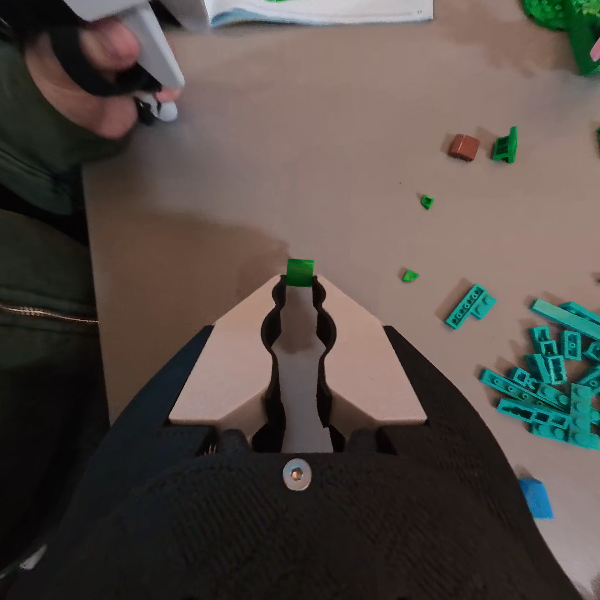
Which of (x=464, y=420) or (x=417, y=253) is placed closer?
(x=464, y=420)

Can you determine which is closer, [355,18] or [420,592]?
[420,592]

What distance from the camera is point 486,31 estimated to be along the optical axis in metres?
0.204

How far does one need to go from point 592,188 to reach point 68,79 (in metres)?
0.330

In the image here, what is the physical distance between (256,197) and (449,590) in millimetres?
203

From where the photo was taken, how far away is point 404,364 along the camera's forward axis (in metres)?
0.079

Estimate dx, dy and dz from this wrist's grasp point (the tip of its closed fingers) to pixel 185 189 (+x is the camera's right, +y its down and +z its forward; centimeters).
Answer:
(-8.9, -7.3, 4.3)

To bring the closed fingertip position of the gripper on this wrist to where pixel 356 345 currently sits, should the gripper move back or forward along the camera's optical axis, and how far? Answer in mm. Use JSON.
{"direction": "back", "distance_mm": 67}

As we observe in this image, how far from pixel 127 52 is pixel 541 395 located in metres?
0.280

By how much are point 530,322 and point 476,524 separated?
0.524ft

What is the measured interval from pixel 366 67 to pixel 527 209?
16.8cm

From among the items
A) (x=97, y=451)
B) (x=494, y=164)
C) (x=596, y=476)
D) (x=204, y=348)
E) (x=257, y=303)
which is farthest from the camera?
(x=494, y=164)

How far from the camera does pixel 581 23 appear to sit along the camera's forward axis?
18.5 cm

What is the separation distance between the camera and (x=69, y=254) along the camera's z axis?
0.646ft

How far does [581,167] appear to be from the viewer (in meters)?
0.173

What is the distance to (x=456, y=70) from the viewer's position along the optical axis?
0.653ft

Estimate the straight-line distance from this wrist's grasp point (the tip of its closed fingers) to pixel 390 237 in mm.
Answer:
73

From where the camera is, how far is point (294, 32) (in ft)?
0.727

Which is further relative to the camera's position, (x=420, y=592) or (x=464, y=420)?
(x=464, y=420)

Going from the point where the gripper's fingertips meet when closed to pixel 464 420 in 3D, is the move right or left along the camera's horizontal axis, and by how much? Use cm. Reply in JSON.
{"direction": "right", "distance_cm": 4.2}

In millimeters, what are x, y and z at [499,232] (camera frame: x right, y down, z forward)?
(133, -45, 169)

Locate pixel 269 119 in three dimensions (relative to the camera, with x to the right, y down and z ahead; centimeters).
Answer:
(-2.5, -14.7, 20.4)

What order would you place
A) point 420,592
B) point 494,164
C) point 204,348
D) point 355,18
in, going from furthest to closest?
point 355,18
point 494,164
point 204,348
point 420,592

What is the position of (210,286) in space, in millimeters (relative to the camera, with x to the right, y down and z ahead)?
(-63, -9, 178)

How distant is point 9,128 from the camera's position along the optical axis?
6.48 inches

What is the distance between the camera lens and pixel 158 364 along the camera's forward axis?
16.9 cm

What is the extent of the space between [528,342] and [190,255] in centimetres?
22.8
